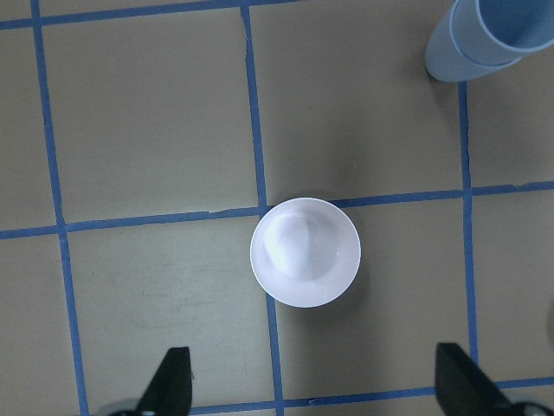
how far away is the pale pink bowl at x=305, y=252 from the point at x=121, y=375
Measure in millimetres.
roughly 274 mm

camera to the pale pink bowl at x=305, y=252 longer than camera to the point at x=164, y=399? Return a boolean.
True

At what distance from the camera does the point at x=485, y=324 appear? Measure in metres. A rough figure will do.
Around 0.49 m.

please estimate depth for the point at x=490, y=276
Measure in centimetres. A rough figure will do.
I'd say 48 cm.

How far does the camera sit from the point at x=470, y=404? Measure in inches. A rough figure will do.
It's roughly 4 in from the lens.

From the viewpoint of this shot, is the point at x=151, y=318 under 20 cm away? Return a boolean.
False

